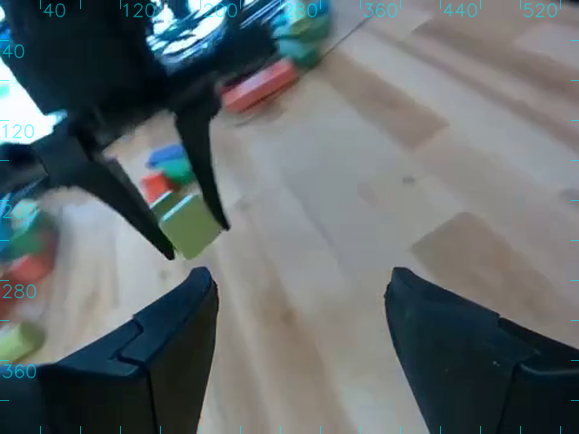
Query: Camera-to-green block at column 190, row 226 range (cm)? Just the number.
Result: 23.6
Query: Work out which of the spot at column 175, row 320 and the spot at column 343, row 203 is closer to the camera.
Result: spot at column 175, row 320
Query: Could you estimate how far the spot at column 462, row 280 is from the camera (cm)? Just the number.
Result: 24.2
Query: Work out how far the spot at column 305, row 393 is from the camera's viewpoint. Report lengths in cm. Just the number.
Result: 24.1
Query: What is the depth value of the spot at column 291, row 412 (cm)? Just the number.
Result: 23.8
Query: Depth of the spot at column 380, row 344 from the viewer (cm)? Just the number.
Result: 23.9
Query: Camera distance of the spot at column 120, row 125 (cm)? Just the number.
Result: 21.0
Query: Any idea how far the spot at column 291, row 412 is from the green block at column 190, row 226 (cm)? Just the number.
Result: 13.0
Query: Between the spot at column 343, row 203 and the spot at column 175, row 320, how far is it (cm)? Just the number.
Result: 25.5
